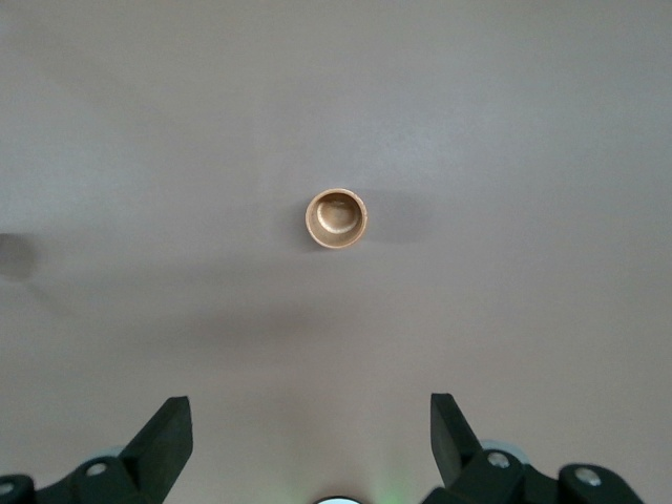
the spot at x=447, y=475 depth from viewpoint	13.0 cm
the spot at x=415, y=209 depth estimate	65.7 cm
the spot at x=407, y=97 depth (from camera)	62.9 cm
